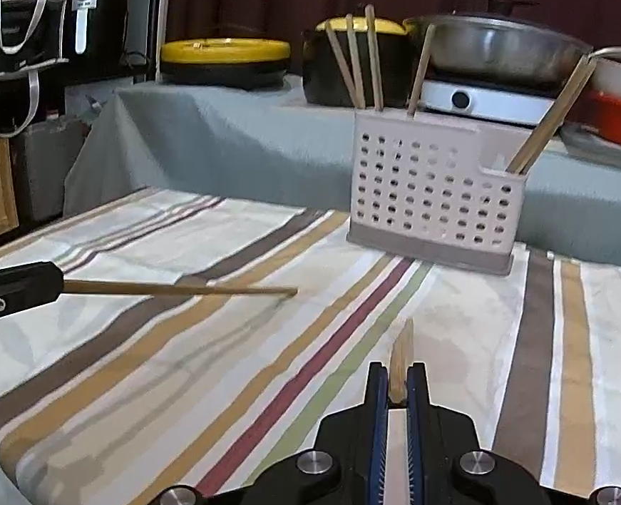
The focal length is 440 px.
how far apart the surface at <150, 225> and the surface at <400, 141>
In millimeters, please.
323 mm
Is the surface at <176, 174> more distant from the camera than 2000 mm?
nope
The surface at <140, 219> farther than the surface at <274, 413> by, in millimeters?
312 mm
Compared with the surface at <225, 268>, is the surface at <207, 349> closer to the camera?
yep
